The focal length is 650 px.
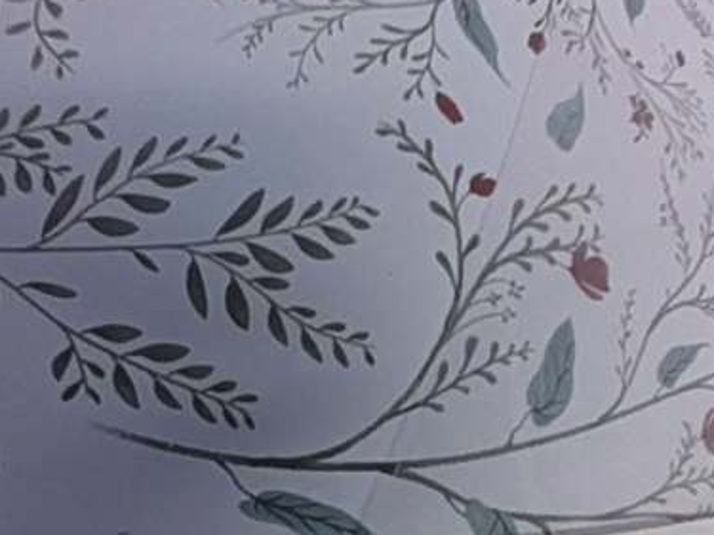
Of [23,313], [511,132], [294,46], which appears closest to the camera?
[23,313]

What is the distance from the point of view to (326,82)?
0.161 meters

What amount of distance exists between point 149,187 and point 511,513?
0.115 meters

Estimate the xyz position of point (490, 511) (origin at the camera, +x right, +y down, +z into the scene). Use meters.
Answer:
(0.033, 0.059, 0.147)

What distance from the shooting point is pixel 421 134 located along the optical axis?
168 mm

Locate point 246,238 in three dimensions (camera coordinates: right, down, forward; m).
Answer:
(-0.024, -0.006, 0.140)

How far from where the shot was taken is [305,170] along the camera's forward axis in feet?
0.495

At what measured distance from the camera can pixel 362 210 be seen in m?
0.155

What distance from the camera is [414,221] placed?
160mm

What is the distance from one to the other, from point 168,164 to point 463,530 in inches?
4.24

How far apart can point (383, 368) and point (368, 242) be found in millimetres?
30

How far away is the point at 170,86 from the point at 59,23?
0.032m

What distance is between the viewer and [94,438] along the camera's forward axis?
0.380 feet

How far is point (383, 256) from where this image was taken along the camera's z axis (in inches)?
6.05

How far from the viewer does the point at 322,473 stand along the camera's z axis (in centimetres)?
13.3

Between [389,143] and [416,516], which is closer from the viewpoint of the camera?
[416,516]

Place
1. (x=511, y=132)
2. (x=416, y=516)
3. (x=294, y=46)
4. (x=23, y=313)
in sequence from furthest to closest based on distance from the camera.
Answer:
1. (x=511, y=132)
2. (x=294, y=46)
3. (x=416, y=516)
4. (x=23, y=313)

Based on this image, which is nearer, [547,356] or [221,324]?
[221,324]

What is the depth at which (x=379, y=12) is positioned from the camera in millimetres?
175

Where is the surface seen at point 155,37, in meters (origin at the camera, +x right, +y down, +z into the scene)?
(-0.048, -0.056, 0.144)

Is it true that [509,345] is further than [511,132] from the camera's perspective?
No

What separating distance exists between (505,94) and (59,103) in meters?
0.124

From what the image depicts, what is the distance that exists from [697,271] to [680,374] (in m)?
0.040
